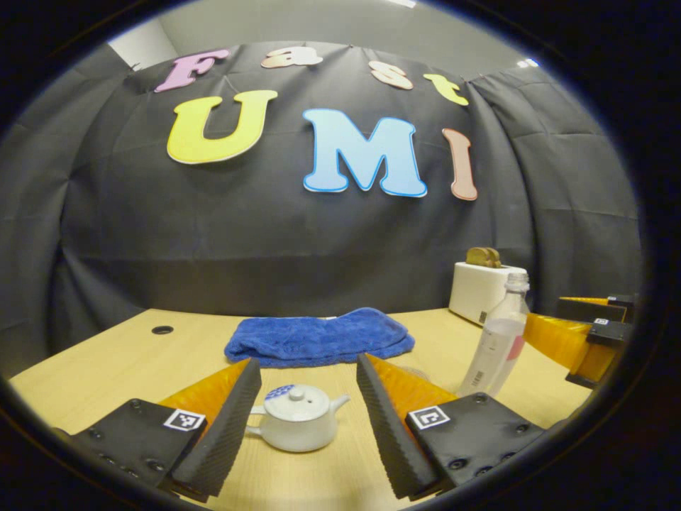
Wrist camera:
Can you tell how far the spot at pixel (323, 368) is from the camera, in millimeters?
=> It's roughly 350 millimeters from the lens.
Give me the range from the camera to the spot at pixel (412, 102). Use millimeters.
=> 665 millimeters from the camera.
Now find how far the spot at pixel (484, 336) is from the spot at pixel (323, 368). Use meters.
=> It's about 0.270 meters.
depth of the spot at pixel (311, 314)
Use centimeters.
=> Close to 62.7 centimeters.
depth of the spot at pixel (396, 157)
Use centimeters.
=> 65.3 centimeters.
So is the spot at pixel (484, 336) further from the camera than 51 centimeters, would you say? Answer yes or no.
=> no
